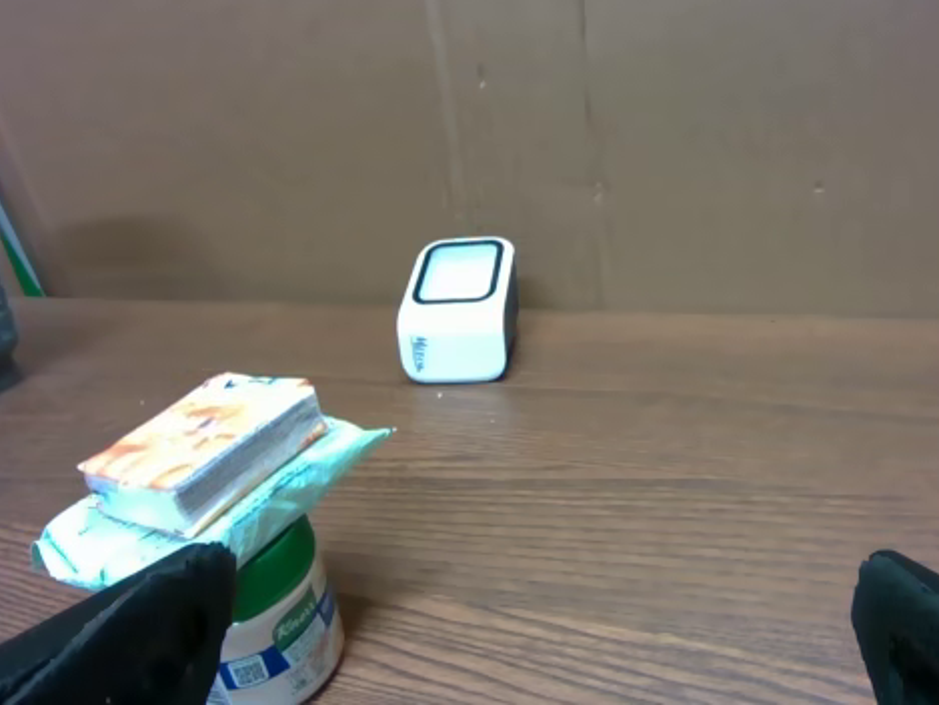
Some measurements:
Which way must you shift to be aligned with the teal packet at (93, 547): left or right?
left
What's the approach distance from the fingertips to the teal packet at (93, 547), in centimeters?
10.8 cm
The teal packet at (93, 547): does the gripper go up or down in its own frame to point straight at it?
down
